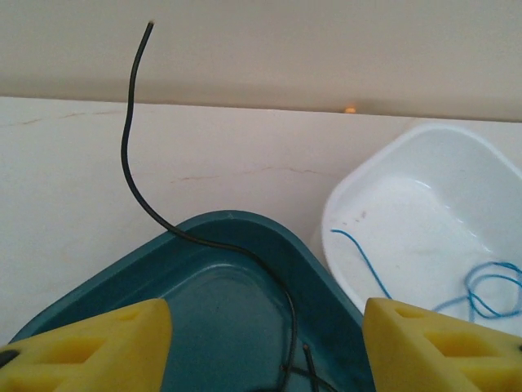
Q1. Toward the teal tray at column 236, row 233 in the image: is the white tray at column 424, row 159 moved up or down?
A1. down

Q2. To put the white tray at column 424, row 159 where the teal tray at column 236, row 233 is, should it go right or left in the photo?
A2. left

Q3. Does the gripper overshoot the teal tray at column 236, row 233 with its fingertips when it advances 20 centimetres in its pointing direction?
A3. yes

